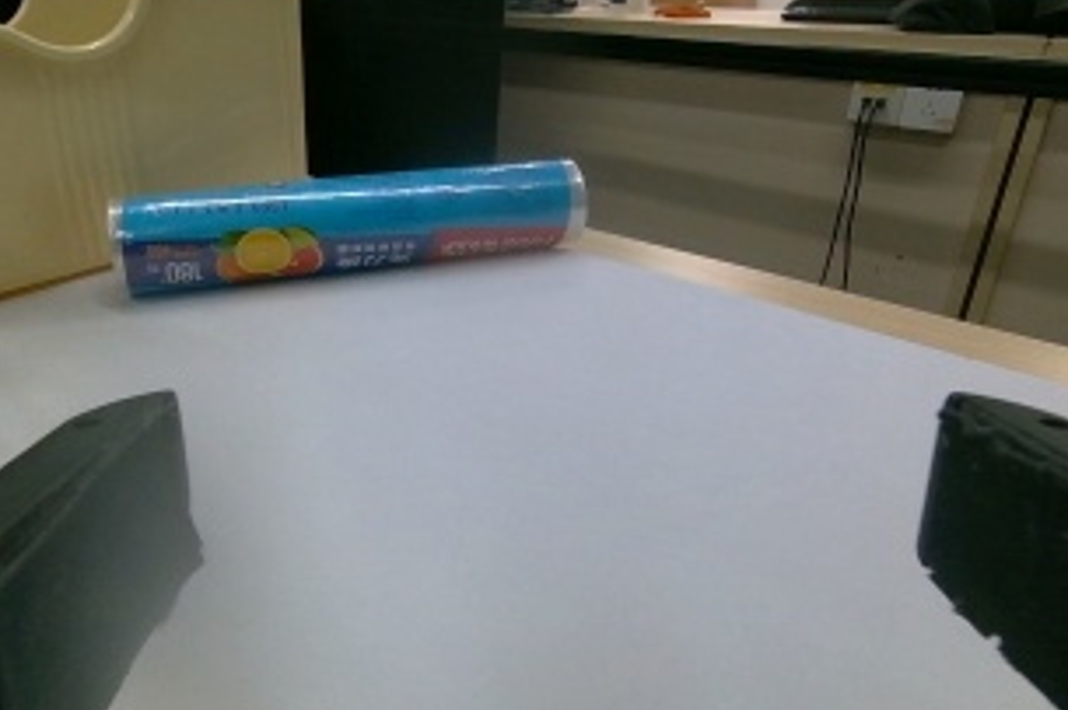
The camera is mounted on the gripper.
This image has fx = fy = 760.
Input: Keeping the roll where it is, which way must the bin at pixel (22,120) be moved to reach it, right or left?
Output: right
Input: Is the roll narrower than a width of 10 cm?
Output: yes
